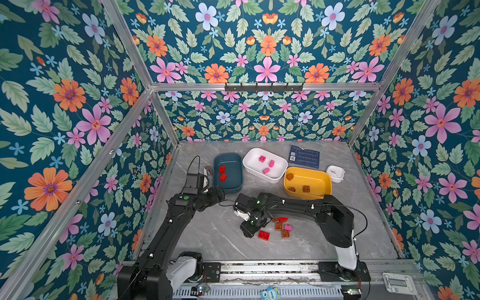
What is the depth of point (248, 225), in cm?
74.7
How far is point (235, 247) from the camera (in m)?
0.817
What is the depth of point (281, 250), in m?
0.812
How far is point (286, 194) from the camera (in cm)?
97.1
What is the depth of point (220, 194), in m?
0.750
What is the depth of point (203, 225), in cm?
88.1
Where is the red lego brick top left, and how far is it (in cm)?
(223, 178), 103.4 cm
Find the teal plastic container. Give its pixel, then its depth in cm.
(233, 177), 103.4 cm
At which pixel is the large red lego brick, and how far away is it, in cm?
(263, 235), 83.9 cm
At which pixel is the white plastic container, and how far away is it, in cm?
(274, 172), 106.4 cm
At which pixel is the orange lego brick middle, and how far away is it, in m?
(278, 226), 0.864 m
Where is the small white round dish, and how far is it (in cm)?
(336, 173), 102.4 cm
